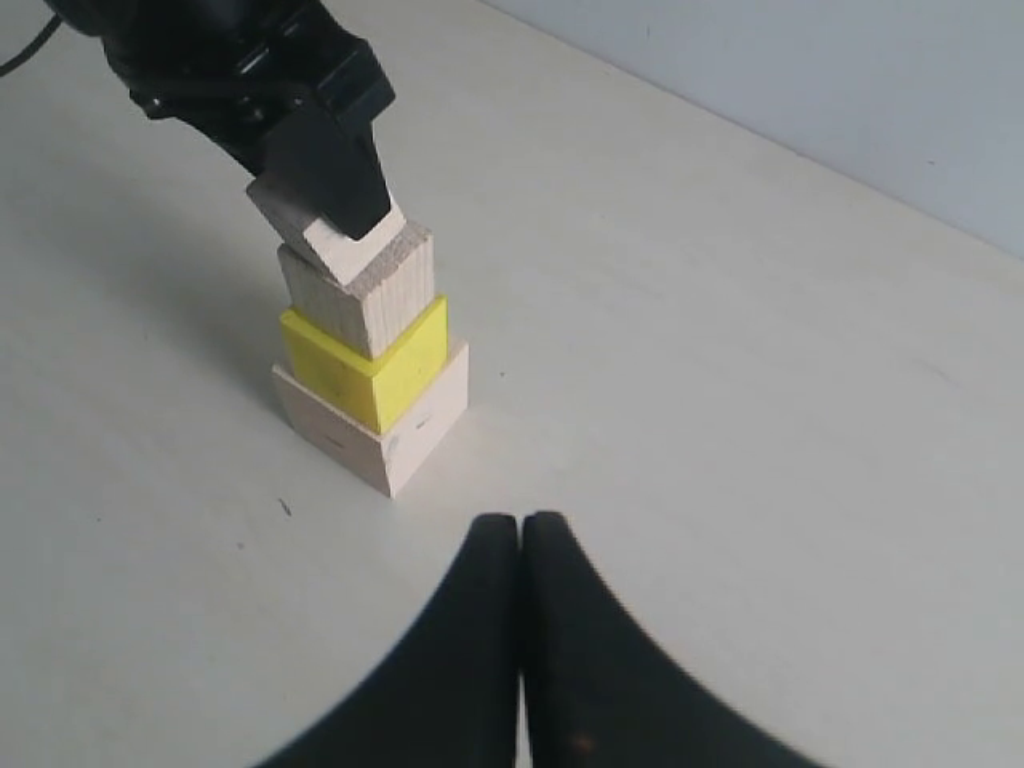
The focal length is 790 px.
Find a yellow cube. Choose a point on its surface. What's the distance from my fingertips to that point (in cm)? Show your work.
Where the fingertips would meet: at (519, 574), depth ≈ 12.0 cm
Yellow cube: at (375, 391), depth ≈ 38.3 cm
Ahead = object depth - fingertip depth = 38.3 - 12.0 = 26.3 cm
Right of the fingertips ≈ -6.7 cm
Down from the fingertips ≈ -1.5 cm
Total distance = √(ahead² + right² + down²) = √(26.3² + (-6.7)² + (-1.5)²) = 27.2 cm
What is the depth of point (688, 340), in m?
0.566
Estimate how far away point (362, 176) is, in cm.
29.1
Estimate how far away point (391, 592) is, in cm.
46.0
